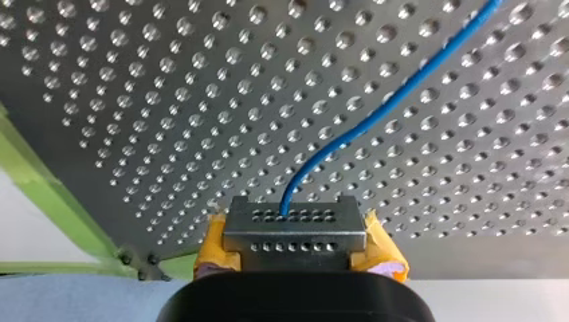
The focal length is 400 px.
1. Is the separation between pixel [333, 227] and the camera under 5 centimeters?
no
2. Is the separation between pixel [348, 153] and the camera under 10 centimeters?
no
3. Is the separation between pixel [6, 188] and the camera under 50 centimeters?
yes
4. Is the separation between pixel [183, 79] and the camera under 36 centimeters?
yes
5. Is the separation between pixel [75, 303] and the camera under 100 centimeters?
yes
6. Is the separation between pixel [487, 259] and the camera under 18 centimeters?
no
